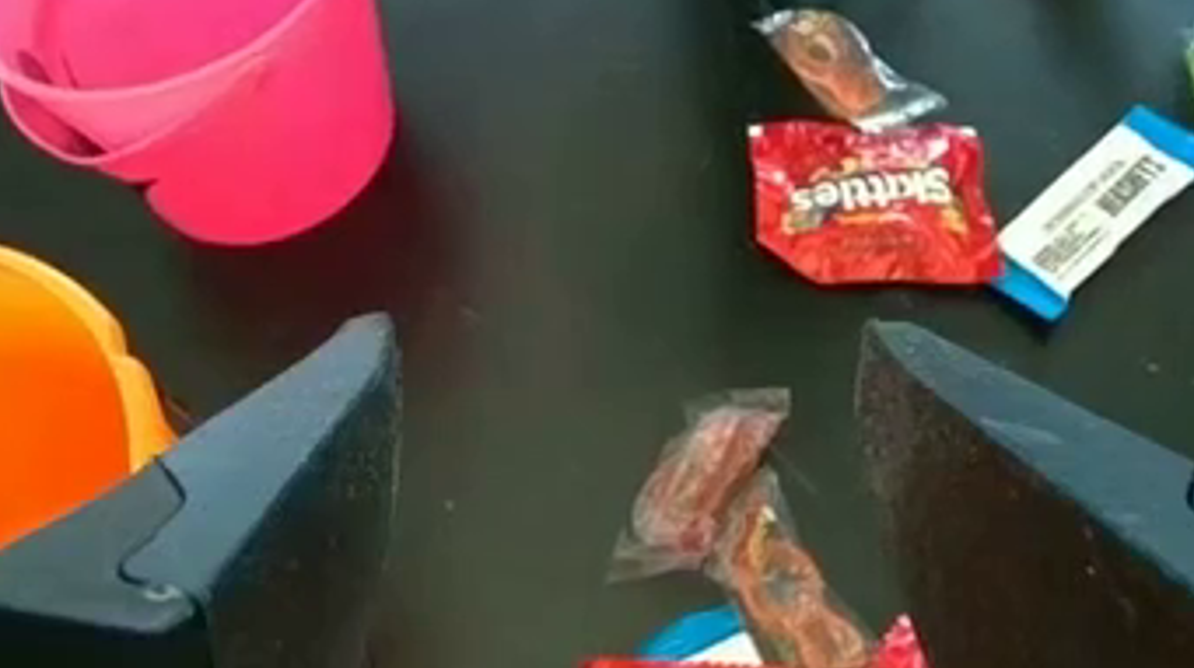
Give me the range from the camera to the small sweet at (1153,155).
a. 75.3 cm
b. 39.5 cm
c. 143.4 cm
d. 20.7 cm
b. 39.5 cm
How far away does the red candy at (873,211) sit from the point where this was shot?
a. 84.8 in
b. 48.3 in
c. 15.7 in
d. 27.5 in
c. 15.7 in
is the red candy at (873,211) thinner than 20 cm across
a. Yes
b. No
a. Yes
